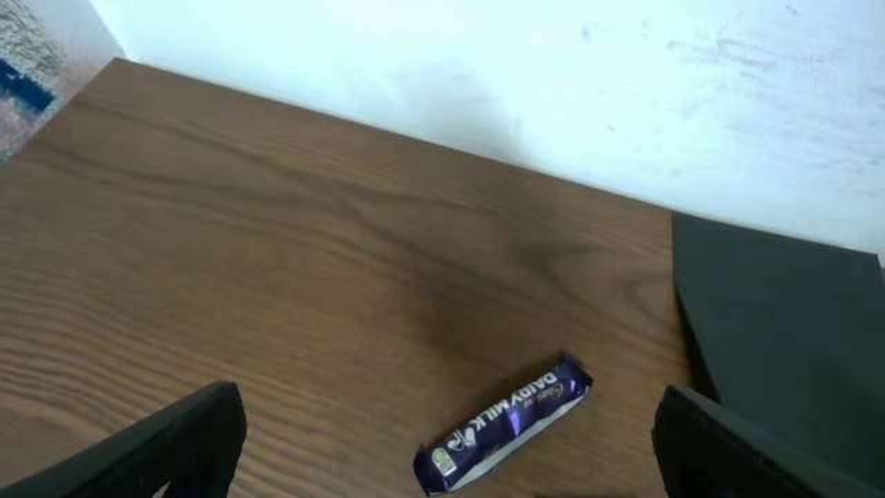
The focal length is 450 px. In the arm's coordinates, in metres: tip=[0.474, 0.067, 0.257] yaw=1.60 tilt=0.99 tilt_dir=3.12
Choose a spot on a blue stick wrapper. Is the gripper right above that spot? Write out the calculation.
Blue stick wrapper: pixel (452, 462)
Where the gripper would land: (419, 478)
Gap right in the image ≈ 0.022 m
Gap up in the image ≈ 0.009 m
Image right, in the arm's axes = (cos(yaw), sin(yaw)) = (cos(1.60), sin(1.60)) = (-0.029, 1.000)
Image up, in the arm's axes = (-sin(yaw), cos(yaw)) = (-1.000, -0.029)
Move = gap right × image right + gap up × image up = 0.022 × (-0.029, 1.000) + 0.009 × (-1.000, -0.029) = (-0.010, 0.022) m
Target = tip + move = (0.474, 0.067) + (-0.010, 0.022) = (0.464, 0.089) m
Length of the move = √((-0.010)² + 0.022²) = 0.024 m
Lined up (within 0.02 m)? 0.024 ≥ 0.02, so no
